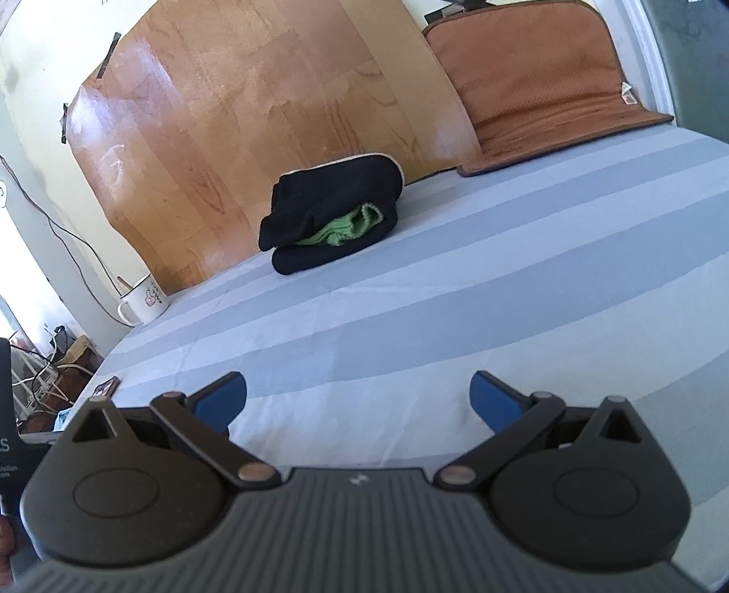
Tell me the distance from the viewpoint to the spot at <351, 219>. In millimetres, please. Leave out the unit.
357
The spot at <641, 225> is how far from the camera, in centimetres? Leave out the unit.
17.9
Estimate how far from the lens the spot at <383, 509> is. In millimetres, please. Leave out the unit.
48
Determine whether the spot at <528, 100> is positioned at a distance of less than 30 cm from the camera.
no
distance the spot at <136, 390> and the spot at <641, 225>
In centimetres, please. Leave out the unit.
55.5
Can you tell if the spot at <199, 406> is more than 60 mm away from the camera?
yes
